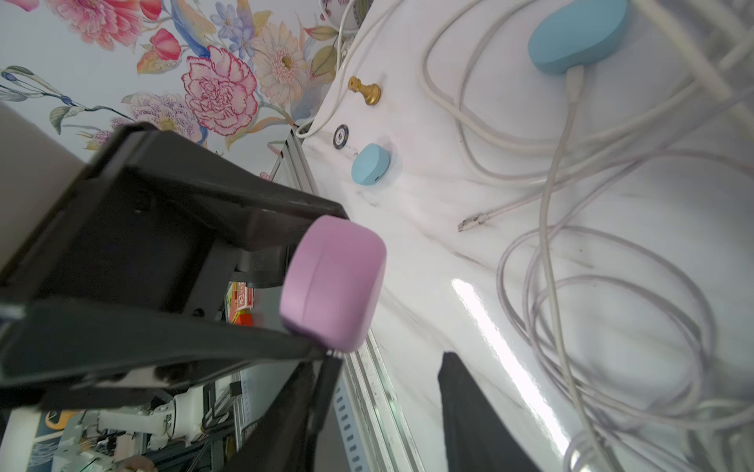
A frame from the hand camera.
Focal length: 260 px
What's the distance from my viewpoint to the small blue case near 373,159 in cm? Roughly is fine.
35
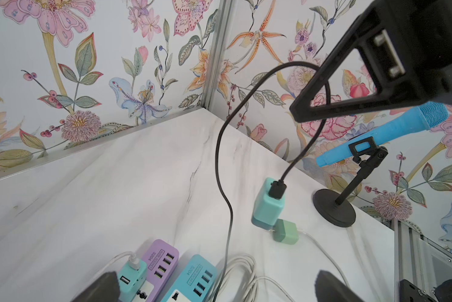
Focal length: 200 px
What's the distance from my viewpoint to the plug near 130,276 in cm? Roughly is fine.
25
